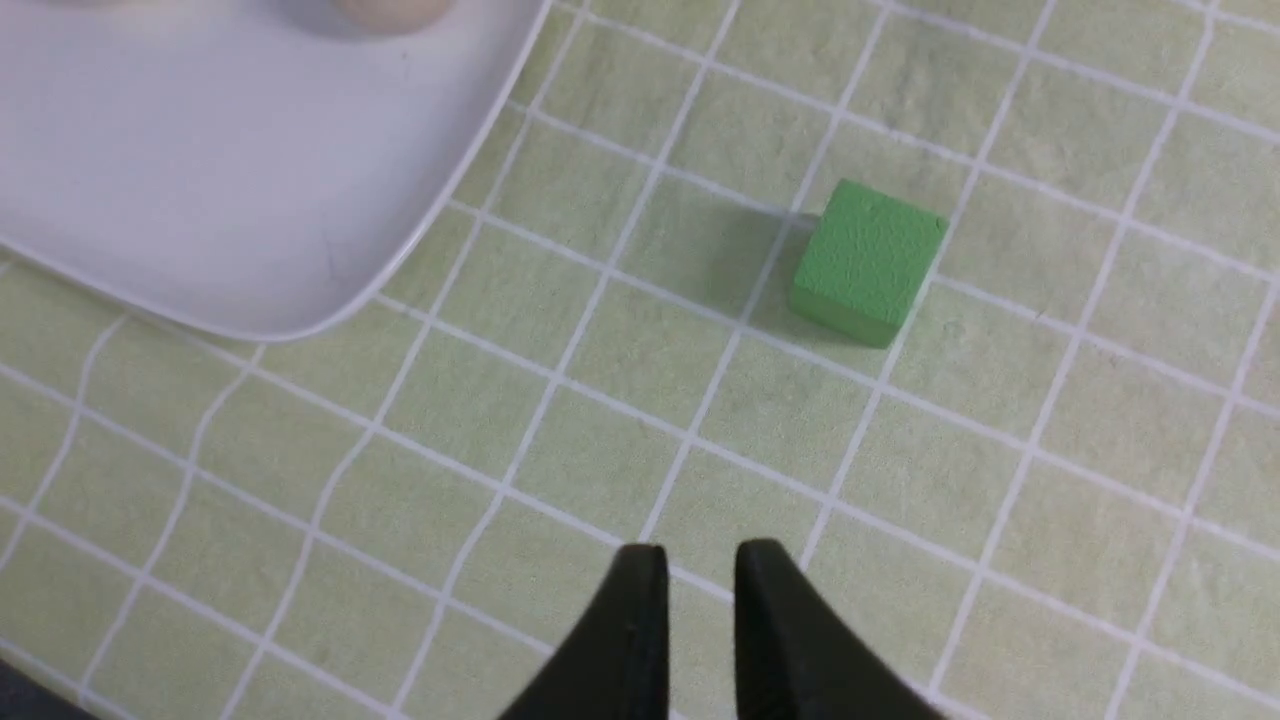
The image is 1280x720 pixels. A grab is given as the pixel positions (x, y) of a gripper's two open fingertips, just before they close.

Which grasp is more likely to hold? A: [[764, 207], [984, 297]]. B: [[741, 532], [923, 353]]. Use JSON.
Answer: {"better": "A", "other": "slips"}

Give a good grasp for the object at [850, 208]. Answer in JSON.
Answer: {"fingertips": [[777, 245], [944, 312]]}

